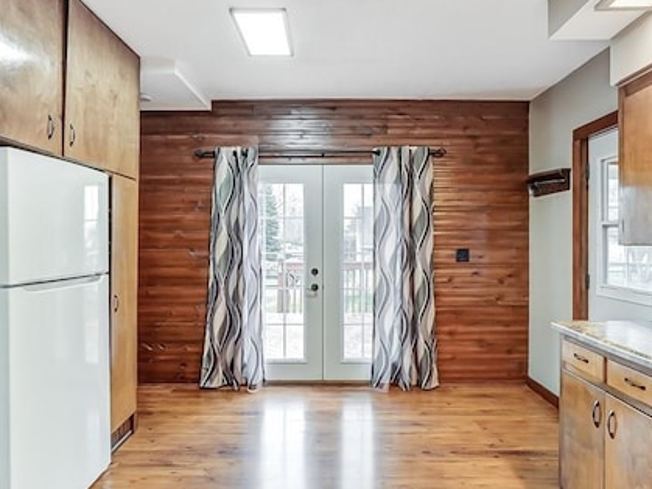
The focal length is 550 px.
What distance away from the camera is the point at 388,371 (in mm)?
4851

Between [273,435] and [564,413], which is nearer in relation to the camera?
[564,413]

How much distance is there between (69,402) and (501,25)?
10.0ft

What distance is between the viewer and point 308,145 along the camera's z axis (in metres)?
4.98

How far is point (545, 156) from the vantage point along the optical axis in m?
4.64

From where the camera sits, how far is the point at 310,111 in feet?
16.4

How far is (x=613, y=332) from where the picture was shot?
8.25ft

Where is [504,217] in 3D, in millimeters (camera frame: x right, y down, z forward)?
(1632, -247, 5031)

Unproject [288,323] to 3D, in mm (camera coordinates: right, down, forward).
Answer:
(-340, 721, 5083)

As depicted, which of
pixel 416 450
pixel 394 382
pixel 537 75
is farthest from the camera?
pixel 394 382

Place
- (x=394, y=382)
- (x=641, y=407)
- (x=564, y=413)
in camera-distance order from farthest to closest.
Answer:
(x=394, y=382)
(x=564, y=413)
(x=641, y=407)

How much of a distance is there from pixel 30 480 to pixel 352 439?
195 cm

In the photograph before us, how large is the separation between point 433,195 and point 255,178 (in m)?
1.60

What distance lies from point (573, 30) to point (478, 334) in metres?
3.00

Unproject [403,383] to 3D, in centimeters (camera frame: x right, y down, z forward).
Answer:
(68, 122, 483)

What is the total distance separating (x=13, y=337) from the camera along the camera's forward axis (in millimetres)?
2244

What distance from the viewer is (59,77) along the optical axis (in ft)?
8.89

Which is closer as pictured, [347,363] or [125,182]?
[125,182]

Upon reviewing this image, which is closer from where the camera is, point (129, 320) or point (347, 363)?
point (129, 320)

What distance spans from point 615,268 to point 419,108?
2204 mm

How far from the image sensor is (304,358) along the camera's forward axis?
508 centimetres

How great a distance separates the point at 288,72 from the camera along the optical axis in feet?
13.6

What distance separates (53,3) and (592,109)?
332 cm
